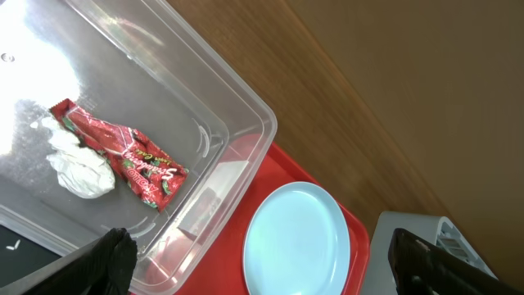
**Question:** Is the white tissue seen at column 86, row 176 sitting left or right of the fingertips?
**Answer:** left

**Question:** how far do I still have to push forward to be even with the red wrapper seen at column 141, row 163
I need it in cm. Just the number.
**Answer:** 16.4

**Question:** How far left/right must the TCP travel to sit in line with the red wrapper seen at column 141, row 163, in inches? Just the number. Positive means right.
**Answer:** -4.8

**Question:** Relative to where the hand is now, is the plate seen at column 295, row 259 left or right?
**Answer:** right

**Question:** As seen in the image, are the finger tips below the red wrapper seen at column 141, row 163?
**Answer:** yes

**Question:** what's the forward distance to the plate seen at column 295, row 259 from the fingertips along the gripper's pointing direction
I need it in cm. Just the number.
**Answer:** 19.3

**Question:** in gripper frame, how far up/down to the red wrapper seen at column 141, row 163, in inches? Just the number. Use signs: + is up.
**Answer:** -2.4

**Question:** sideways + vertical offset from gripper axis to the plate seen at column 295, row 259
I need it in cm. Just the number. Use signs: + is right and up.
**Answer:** (4.7, -22.9)

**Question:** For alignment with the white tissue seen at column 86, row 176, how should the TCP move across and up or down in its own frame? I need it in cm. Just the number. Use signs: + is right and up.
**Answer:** (-14.9, -4.8)

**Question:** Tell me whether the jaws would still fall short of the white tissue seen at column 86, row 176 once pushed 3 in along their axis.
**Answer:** yes

